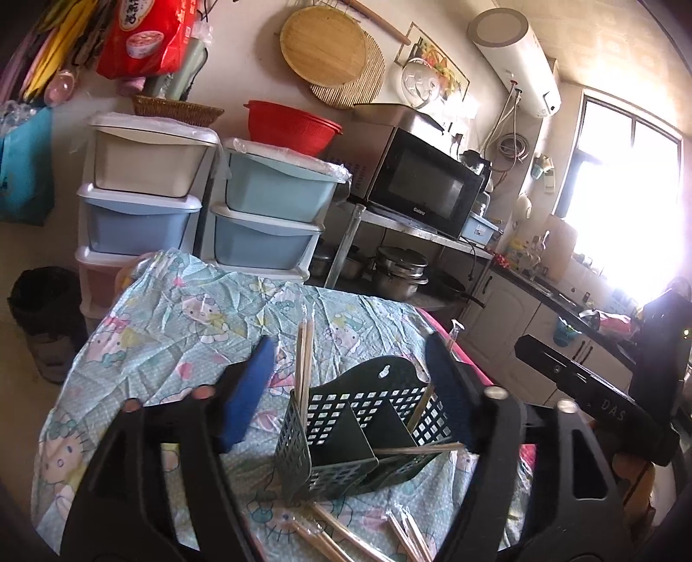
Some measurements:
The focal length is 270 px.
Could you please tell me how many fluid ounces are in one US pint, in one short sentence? There are 16 US fluid ounces in one US pint.
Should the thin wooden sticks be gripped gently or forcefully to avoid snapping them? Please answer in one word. Gently
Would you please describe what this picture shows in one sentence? A two-fingered gripper is positioned over a table with a patterned cloth, a dark perforated holder and some thin sticks, in a kitchen with plastic drawers, a microwave and a bright window.
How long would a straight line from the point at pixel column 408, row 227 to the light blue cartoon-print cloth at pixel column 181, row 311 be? 72.9 cm
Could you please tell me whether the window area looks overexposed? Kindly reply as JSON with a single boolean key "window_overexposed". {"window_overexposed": true}
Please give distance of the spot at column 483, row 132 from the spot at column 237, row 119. 157.6 cm
